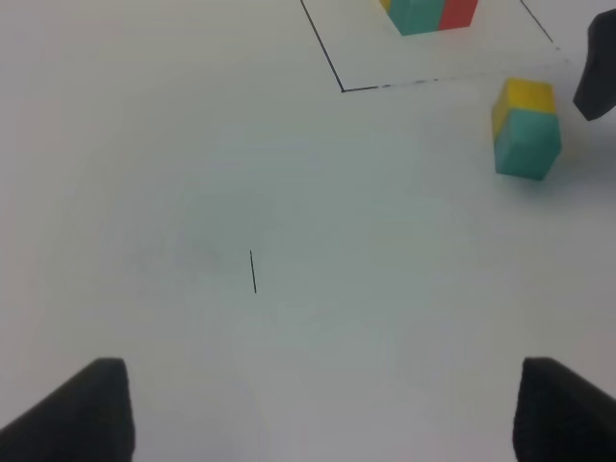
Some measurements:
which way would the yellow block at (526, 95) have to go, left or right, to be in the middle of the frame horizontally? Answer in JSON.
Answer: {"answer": "left"}
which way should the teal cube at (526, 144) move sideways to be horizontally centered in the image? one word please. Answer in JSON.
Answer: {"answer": "left"}
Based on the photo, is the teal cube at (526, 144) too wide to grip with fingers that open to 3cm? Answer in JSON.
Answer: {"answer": true}
